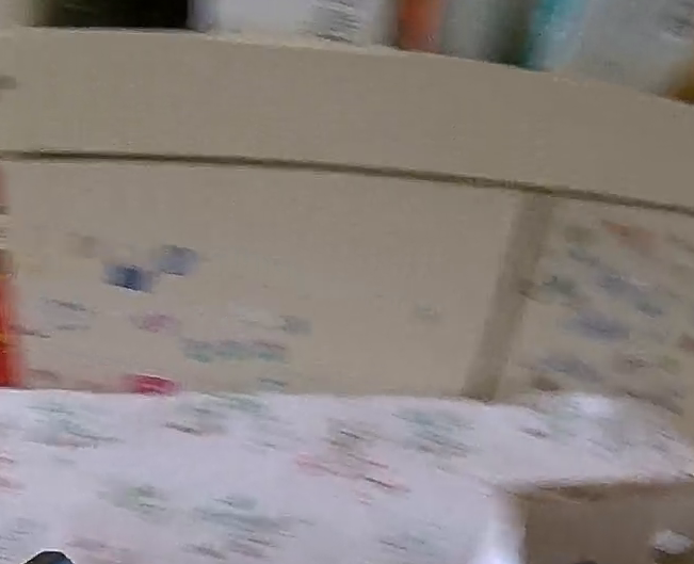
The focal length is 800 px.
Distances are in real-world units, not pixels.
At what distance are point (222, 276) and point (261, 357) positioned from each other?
0.186 ft

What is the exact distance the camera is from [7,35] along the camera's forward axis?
1.055ft

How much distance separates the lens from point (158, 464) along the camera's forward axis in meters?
0.391

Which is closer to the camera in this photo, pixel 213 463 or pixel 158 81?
pixel 158 81

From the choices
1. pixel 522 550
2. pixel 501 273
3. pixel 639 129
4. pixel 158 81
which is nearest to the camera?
pixel 522 550

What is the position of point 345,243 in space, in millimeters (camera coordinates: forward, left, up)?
(402, 1, 19)

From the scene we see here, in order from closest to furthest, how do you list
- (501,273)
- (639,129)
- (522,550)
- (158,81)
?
(522,550) < (158,81) < (639,129) < (501,273)

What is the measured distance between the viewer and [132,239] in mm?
385

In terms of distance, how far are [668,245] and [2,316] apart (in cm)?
49.9

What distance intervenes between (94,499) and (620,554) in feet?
0.832

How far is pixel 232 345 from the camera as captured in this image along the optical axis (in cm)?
42.7

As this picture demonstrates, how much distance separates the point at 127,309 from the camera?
406mm

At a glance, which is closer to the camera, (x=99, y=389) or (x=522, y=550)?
(x=522, y=550)

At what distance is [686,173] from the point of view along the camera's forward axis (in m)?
0.403

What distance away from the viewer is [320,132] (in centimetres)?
36.8

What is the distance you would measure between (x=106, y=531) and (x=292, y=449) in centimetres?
11.0

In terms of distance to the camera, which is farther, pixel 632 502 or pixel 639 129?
pixel 639 129

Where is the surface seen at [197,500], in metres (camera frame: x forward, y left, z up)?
(0.376, 0.074, -0.107)

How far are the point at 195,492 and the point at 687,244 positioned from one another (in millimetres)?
304

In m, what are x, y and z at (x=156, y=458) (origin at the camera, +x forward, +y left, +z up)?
(0.394, 0.099, -0.090)

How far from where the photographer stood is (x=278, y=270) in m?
0.406

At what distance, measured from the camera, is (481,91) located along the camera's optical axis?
1.200ft

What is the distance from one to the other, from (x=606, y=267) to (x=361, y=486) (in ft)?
0.597
